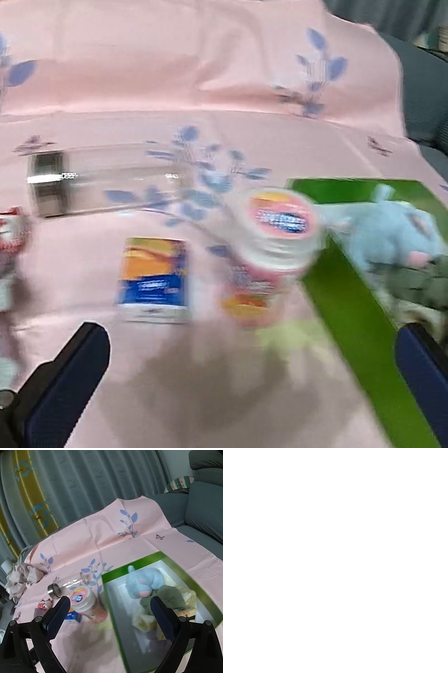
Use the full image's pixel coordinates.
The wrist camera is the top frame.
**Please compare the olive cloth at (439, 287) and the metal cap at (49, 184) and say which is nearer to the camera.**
olive cloth

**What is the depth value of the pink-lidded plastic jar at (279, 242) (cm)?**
20.9

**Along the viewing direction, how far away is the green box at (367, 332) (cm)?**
22.7

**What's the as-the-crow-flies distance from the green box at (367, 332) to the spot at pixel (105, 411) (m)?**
0.196

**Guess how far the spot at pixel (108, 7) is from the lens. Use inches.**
18.8

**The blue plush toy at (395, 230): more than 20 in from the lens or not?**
Nope

